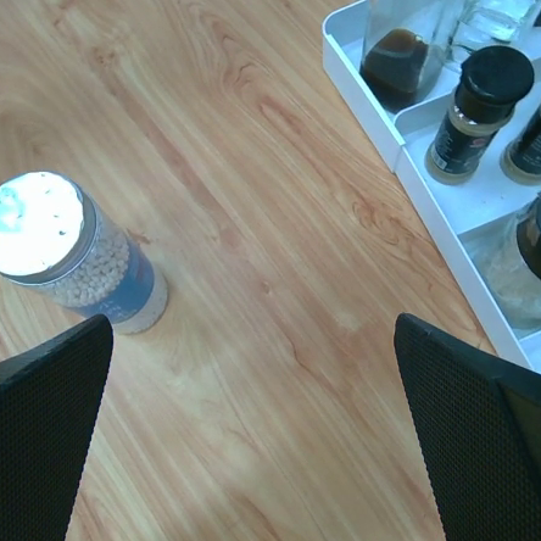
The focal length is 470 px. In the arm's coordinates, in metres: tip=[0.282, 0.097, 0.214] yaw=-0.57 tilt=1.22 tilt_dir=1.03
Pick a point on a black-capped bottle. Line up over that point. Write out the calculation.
Black-capped bottle: pixel (498, 76)
Where the gripper would land: (277, 393)
Gap right in the image ≈ 0.138 m
Gap up in the image ≈ 0.167 m
Image right, in the arm's axes = (cos(yaw), sin(yaw)) = (cos(-0.57), sin(-0.57)) = (0.842, -0.540)
Image up, in the arm's axes = (-sin(yaw), cos(yaw)) = (0.540, 0.842)
Move = gap right · image right + gap up · image up = 0.138 · (0.842, -0.540) + 0.167 · (0.540, 0.842) = (0.206, 0.066) m
Target = tip + move = (0.282, 0.097) + (0.206, 0.066) = (0.488, 0.163) m
Distance to move = √(0.206² + 0.066²) = 0.216 m
Lined up before the move (within 0.02 m)? 0.216 ≥ 0.02, so no
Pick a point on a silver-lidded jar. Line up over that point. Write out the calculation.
Silver-lidded jar: pixel (44, 234)
Where the gripper would land: (277, 393)
Gap right in the image ≈ -0.105 m
Gap up in the image ≈ 0.061 m
Image right, in the arm's axes = (cos(yaw), sin(yaw)) = (cos(-0.57), sin(-0.57)) = (0.842, -0.540)
Image up, in the arm's axes = (-sin(yaw), cos(yaw)) = (0.540, 0.842)
Move = gap right · image right + gap up · image up = -0.105 · (0.842, -0.540) + 0.061 · (0.540, 0.842) = (-0.055, 0.108) m
Target = tip + move = (0.282, 0.097) + (-0.055, 0.108) = (0.227, 0.205) m
Distance to move = √((-0.055)² + 0.108²) = 0.121 m
Lined up before the move (within 0.02 m)? 0.121 ≥ 0.02, so no
